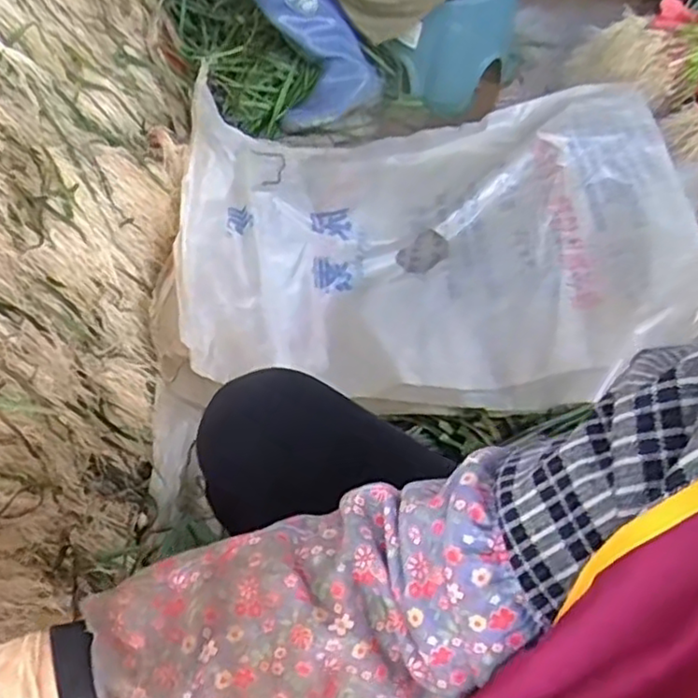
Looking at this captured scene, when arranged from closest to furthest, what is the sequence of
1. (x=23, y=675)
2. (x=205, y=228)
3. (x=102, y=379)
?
(x=23, y=675) → (x=102, y=379) → (x=205, y=228)

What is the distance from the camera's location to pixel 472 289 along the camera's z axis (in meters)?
1.148

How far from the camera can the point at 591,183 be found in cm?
118.5

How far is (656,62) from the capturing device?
55.78 inches

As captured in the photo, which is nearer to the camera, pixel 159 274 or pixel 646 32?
pixel 159 274

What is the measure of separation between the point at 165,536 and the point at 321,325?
41.7 cm

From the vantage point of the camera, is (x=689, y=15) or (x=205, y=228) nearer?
(x=205, y=228)

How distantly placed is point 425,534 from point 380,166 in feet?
3.637

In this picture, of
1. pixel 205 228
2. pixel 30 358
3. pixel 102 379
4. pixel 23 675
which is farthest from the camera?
pixel 205 228

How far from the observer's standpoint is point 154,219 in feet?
3.358

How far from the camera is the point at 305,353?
3.509ft

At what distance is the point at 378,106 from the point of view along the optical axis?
1539 mm

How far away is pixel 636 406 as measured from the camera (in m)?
0.258

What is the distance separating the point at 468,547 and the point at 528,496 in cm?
3.7

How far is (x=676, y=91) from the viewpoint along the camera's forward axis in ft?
4.605

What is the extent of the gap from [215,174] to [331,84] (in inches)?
17.79

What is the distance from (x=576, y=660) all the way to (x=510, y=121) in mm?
1236

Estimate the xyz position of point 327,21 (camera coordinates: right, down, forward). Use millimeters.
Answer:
(-45, -645, 1401)

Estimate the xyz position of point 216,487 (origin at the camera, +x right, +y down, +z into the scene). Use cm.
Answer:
(-10.2, 10.7, 51.7)

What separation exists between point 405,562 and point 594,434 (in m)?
0.109

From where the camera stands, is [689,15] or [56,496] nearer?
[56,496]

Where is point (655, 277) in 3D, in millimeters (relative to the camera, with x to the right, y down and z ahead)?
(449, -104, 1053)

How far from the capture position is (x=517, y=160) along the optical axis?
4.117 ft
